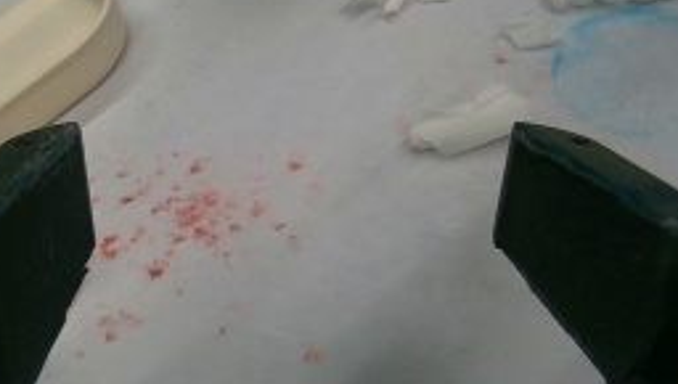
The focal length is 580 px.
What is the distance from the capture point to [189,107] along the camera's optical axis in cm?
19.4

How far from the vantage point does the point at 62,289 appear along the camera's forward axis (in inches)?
3.53

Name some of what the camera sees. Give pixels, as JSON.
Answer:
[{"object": "faint blue ring", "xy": [652, 70]}]

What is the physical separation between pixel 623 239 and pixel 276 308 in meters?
0.09

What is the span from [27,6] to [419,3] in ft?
0.59

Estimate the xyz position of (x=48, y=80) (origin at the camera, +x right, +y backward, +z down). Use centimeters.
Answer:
(-10.3, -19.2, -4.0)

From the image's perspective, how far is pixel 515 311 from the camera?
13.4 cm

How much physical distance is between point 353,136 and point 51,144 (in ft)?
0.32

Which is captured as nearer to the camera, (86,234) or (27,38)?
(86,234)

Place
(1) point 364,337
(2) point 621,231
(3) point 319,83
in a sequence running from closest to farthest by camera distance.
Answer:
(2) point 621,231
(1) point 364,337
(3) point 319,83

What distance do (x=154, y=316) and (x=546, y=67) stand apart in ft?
0.43

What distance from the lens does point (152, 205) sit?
0.563ft

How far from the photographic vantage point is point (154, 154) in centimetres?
18.4

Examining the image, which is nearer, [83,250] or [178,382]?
[83,250]

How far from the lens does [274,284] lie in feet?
0.49

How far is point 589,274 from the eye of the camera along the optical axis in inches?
3.55

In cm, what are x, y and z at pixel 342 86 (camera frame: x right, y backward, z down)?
(0.1, -18.6, -3.4)

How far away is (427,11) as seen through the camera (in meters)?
0.20
